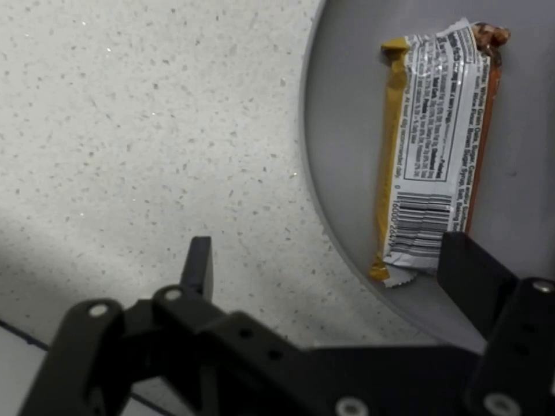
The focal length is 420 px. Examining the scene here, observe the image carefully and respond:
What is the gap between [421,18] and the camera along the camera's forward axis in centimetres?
20.2

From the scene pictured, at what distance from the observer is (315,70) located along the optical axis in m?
0.21

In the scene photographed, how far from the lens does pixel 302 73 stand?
0.20 meters

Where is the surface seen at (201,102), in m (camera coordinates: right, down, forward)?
(-0.041, -0.056, 0.223)

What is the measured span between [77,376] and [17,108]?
0.683 feet

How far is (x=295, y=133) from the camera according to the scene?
223 mm

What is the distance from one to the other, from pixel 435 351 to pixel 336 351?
0.86 inches

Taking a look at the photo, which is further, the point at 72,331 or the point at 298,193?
the point at 298,193

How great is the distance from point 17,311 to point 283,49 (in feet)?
0.80

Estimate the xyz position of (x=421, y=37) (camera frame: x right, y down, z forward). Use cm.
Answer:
(6.6, -8.0, 20.3)

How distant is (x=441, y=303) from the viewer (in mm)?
235

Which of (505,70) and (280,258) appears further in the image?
(280,258)

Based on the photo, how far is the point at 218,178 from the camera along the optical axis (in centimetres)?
23.5

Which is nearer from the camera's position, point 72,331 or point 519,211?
point 72,331

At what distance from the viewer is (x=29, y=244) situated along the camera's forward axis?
261mm

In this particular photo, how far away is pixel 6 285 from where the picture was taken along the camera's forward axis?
272mm

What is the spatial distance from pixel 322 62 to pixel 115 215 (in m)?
0.15

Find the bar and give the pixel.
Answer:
(433,127)
